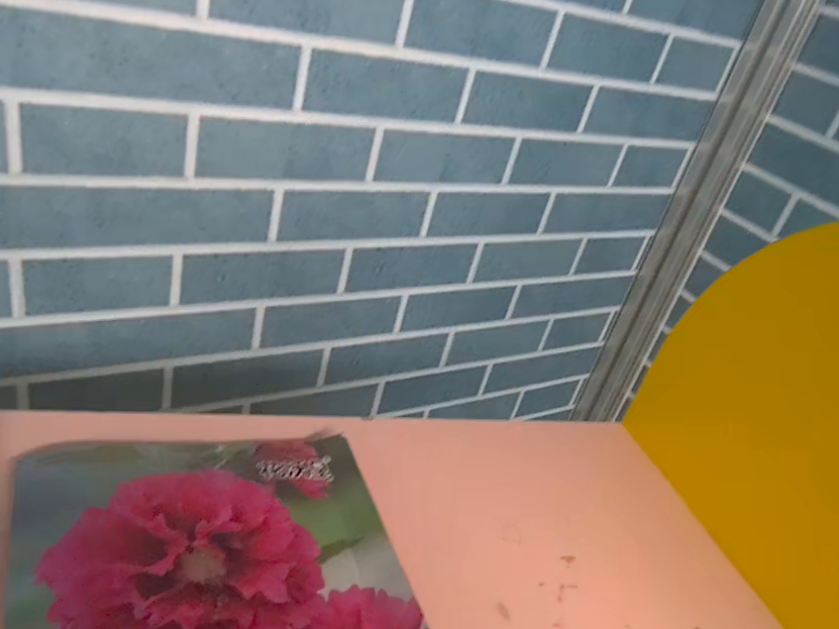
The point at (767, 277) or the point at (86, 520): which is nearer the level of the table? The point at (86, 520)
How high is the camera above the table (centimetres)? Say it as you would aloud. Seventeen centimetres
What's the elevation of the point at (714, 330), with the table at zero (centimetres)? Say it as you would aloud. Six centimetres
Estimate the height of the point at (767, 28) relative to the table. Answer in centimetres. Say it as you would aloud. Sixteen centimetres
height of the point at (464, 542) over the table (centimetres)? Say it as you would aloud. Zero centimetres
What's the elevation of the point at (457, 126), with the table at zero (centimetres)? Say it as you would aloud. Five centimetres
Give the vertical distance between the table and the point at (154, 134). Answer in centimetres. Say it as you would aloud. Three centimetres
